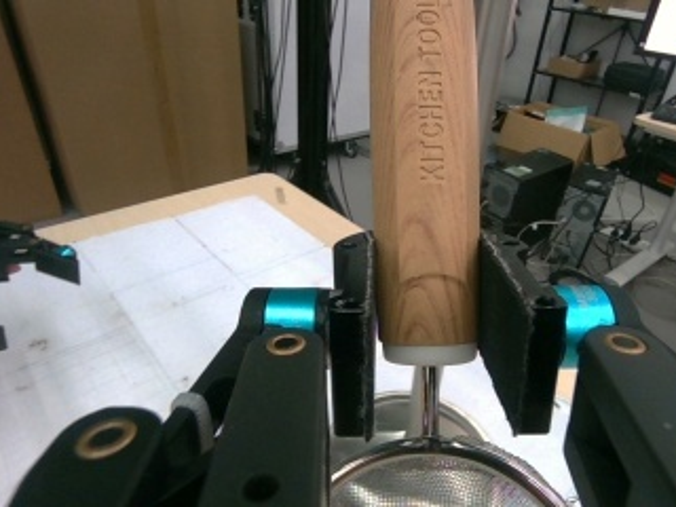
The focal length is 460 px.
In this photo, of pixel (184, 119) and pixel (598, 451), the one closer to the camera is pixel (598, 451).
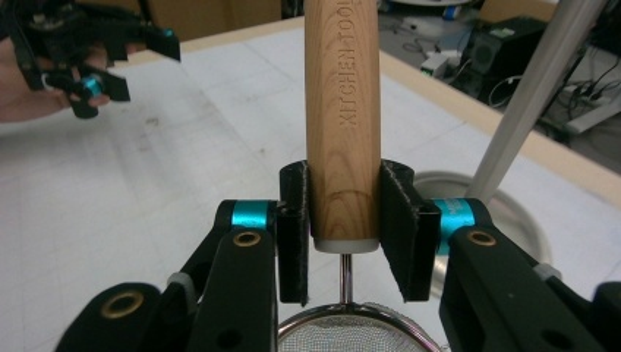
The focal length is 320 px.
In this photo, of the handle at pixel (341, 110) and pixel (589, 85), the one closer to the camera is the handle at pixel (341, 110).
